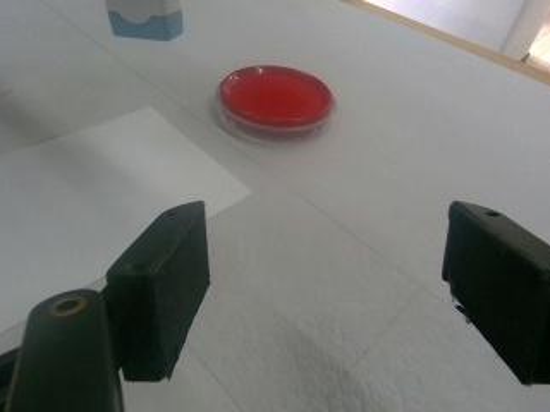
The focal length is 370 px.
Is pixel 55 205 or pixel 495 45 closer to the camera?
pixel 55 205

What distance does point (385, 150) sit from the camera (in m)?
0.239

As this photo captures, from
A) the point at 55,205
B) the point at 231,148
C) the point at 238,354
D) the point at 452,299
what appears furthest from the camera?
the point at 231,148

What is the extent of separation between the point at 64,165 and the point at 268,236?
117 millimetres

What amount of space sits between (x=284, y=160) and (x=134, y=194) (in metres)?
0.085

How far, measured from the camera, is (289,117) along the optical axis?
0.233m

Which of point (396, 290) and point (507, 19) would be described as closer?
point (396, 290)

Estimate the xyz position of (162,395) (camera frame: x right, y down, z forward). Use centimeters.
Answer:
(-3.8, 6.4, 12.7)

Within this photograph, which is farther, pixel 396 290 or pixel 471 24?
pixel 471 24

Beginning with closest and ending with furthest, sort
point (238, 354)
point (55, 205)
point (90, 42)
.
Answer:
point (238, 354)
point (55, 205)
point (90, 42)

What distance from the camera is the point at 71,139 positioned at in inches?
8.62

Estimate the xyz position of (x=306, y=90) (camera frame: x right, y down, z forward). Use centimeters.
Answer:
(2.2, -8.1, 26.0)

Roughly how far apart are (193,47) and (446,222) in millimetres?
249

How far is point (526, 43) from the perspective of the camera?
172.0 cm

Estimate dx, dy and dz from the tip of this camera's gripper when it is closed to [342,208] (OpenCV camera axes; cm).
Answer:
(2.2, -0.5, 8.6)

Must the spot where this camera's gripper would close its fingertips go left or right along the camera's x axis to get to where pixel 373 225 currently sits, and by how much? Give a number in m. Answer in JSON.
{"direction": "right", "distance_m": 0.037}

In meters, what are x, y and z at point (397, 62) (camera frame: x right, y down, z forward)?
(0.114, -0.132, 0.338)

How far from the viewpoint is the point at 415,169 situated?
0.746 feet

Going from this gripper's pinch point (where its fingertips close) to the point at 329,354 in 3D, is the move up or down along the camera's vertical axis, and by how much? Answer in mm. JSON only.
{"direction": "down", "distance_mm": 50}

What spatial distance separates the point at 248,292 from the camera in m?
0.158

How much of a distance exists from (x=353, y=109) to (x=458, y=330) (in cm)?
17.3

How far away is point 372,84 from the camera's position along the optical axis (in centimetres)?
30.2

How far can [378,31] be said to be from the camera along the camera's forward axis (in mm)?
389

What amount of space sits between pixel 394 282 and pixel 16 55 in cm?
30.6

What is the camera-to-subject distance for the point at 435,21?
1.488m

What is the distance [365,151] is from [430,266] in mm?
89

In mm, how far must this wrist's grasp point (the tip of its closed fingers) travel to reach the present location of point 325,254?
66
